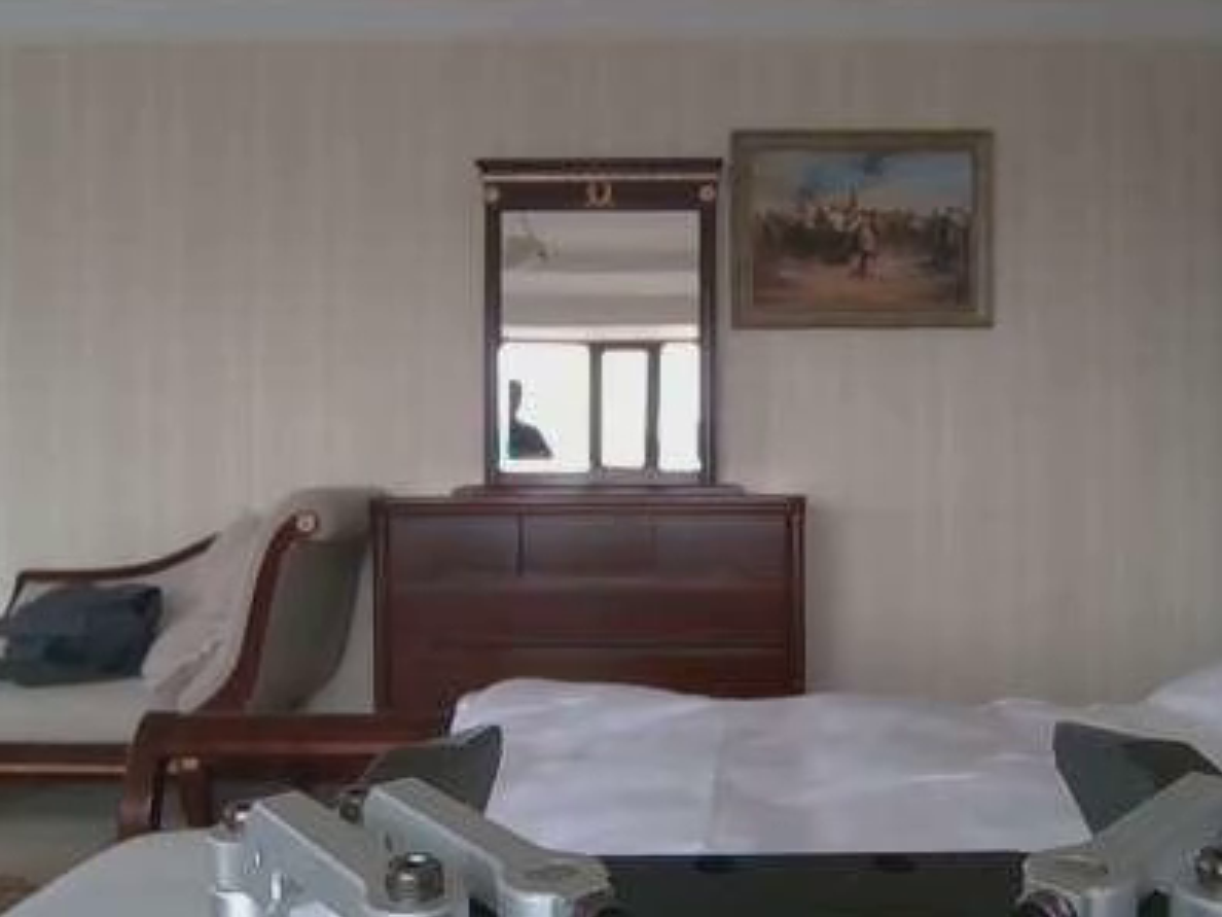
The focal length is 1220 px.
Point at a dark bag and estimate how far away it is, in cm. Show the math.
Position in the image: (75, 637)
Endpoints: (69, 588), (69, 683)
Size in the image = 683 - 588 = 95 px
Actual size ≈ 25.3 cm
Depth = focal length · actual size / size in the image = 1220 · 25.3 / 95 = 324.9 cm
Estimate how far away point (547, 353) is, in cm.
367.7
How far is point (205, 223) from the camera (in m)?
3.697
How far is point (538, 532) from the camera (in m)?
3.235
